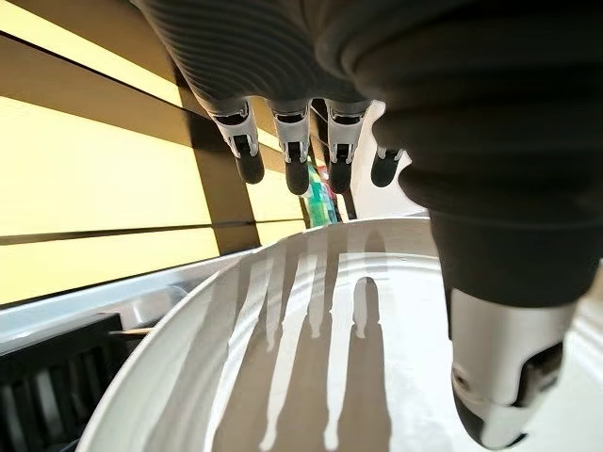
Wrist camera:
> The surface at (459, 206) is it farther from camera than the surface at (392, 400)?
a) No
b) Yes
a)
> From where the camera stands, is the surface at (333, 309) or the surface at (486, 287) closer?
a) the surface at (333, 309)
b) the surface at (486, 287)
b)
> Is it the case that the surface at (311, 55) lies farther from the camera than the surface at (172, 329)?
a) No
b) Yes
a)
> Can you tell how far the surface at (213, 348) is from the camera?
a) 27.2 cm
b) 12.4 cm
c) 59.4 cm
b)
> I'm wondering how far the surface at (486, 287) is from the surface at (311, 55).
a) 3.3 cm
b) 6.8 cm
b)
